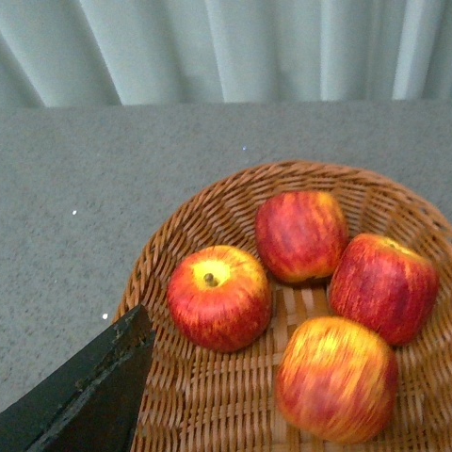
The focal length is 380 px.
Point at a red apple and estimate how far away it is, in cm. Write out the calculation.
Location: (336, 377)
Opposite edges: (282, 355), (393, 405)
Size in the image = √((393 - 282)² + (405 - 355)²) = 122 px
True size ≈ 6.5 cm
Depth = focal length × true size / size in the image = 380 × 6.5 / 122 = 20.2 cm
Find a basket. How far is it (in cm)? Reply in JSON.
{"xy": [206, 400], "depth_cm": 26.4}
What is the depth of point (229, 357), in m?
0.28
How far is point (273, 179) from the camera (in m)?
0.34
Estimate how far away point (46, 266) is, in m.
0.38
